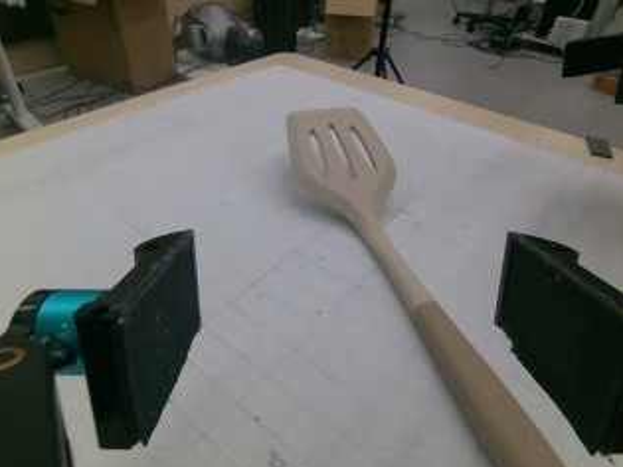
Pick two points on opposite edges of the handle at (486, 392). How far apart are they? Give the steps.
Actual span ≈ 2.0 cm
Edge pixels: (463, 409), (500, 383)
Span in the image = √((500 - 463)² + (409 - 383)²) = 45 px
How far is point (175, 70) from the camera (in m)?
2.20
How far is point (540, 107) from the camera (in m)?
2.16
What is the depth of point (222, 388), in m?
0.20
